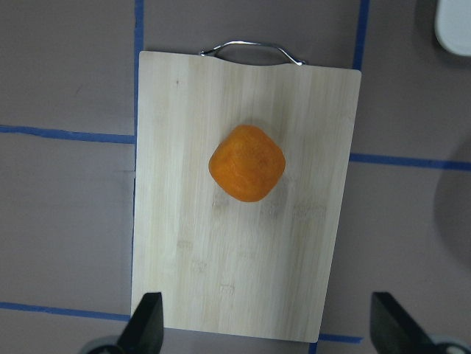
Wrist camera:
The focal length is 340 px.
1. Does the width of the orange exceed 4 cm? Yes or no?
Yes
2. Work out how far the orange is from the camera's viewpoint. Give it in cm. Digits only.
31.8
